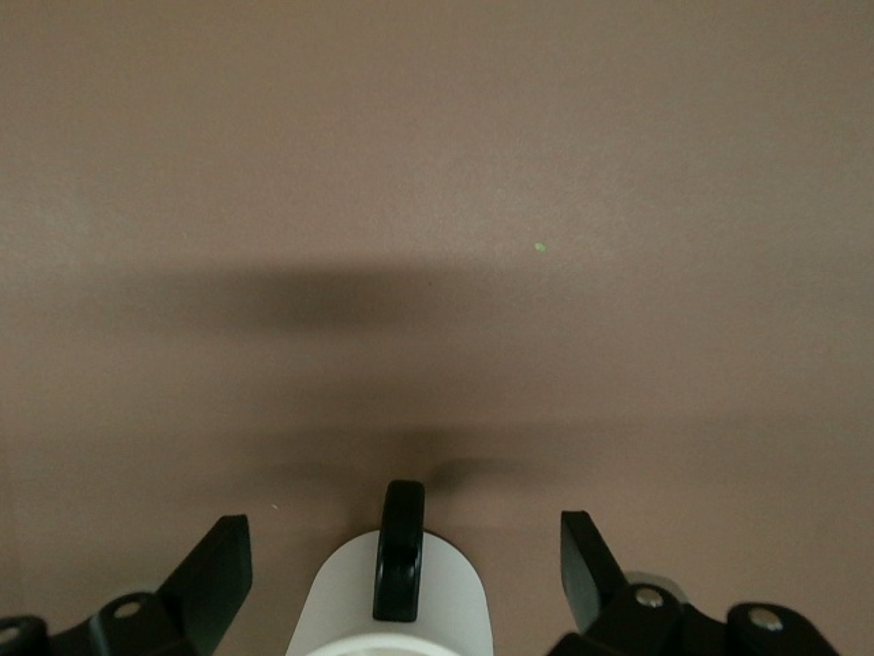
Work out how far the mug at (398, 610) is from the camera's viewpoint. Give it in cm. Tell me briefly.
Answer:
Roughly 18.8 cm.
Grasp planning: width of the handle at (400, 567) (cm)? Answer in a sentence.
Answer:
I'd say 1.6 cm.
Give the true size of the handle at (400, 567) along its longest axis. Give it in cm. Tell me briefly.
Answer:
About 5.4 cm.
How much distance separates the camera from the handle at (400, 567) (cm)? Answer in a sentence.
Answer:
It's roughly 19.4 cm from the lens.
